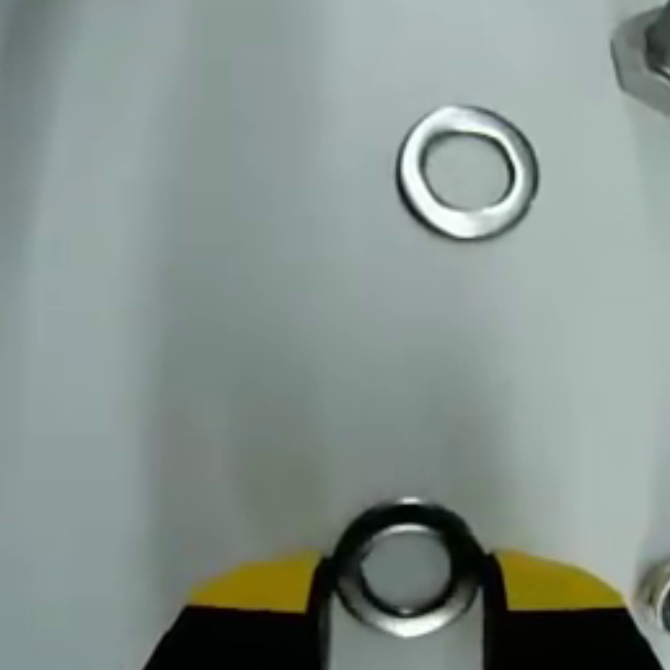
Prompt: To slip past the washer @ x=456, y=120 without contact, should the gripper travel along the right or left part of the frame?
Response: left

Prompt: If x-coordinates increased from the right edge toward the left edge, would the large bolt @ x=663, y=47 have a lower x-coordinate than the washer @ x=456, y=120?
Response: yes

